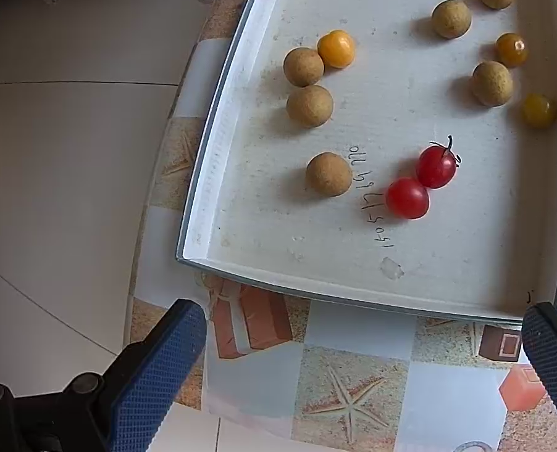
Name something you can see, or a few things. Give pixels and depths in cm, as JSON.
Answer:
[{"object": "white tray", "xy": [247, 44], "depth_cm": 24.1}]

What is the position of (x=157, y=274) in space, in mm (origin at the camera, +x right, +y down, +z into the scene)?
(-86, 35, 259)

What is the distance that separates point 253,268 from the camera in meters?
0.23

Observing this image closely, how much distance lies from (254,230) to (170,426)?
34.78 inches

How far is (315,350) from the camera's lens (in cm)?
22.0

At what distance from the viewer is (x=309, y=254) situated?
225 millimetres

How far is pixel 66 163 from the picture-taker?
3.638ft

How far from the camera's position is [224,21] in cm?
27.0

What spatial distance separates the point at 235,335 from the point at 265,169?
10.7 cm

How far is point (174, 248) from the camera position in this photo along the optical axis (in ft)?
0.84

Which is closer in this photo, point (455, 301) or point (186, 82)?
point (455, 301)

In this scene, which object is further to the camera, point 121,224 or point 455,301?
point 121,224

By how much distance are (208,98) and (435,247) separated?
0.18 m

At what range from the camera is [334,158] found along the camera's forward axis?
8.19 inches

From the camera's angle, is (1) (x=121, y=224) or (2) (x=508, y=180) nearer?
(2) (x=508, y=180)

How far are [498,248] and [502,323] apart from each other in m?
0.05

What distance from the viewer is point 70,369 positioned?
3.350 ft

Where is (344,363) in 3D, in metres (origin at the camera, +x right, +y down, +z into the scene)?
(0.036, 0.082, 0.213)
